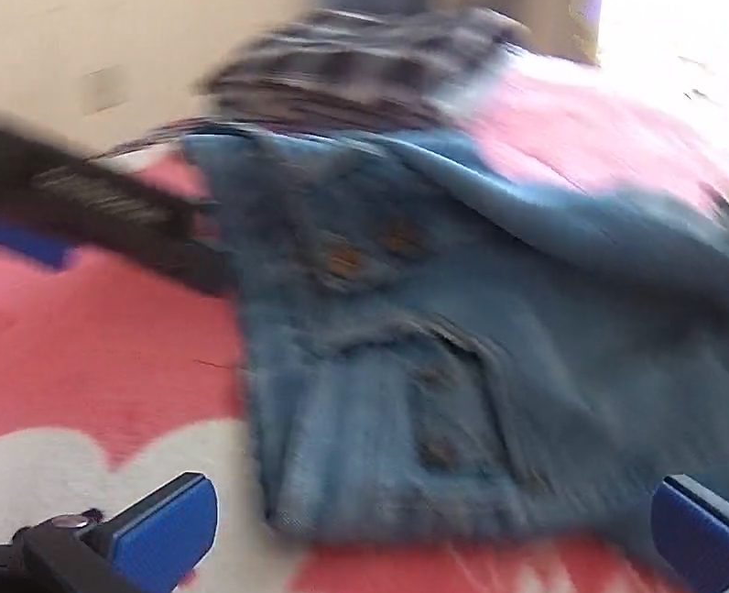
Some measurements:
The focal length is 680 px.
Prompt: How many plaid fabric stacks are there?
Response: Just one

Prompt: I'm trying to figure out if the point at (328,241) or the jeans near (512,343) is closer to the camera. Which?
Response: the jeans near (512,343)

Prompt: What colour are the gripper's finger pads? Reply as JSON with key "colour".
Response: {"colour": "blue"}

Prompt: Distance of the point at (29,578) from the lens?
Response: 0.082 m

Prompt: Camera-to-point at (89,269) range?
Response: 0.420 m

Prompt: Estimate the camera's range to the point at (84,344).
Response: 0.363 m

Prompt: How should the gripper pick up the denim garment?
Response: Pinch a fold of the fabric firmly and lift slowly so it doesn't drag or catch on the bedding.

